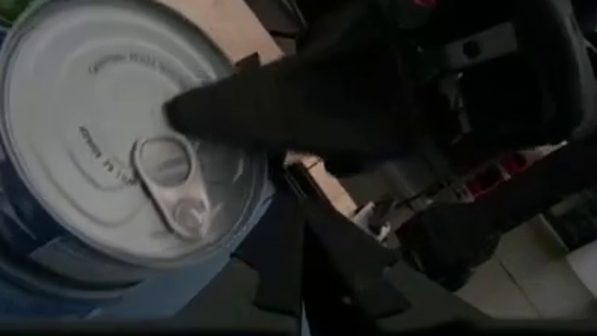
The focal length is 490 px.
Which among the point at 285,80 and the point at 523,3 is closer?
the point at 523,3

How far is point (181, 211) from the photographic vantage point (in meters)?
0.137

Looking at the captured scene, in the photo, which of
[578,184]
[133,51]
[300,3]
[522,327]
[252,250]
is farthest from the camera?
[578,184]

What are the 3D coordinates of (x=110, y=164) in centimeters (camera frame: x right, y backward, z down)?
(-5.1, -13.0, -0.1)

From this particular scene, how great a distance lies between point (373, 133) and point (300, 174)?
0.506 meters

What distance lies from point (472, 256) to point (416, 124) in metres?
0.414

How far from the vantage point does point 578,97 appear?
13.7 centimetres

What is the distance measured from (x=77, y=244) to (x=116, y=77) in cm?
5.1

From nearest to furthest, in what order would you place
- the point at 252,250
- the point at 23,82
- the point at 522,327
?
the point at 522,327
the point at 252,250
the point at 23,82

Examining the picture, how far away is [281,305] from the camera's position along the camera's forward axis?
6.3cm

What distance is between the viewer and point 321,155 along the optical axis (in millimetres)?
165

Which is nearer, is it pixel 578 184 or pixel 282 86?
pixel 282 86

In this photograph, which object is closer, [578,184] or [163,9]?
[163,9]

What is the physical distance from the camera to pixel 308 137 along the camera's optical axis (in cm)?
15.9

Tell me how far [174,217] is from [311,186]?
0.542m

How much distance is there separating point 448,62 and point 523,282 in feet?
14.682

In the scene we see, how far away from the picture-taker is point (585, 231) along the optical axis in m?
5.012

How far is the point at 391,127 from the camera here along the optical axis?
0.552 feet

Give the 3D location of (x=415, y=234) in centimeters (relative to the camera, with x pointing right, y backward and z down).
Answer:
(13.4, -58.6, 7.6)

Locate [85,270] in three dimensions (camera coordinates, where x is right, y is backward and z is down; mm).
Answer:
(-59, -133, 28)

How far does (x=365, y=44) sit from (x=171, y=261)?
9.5cm

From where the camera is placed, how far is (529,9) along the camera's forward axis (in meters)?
0.137

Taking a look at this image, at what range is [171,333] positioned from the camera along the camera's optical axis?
0.035m
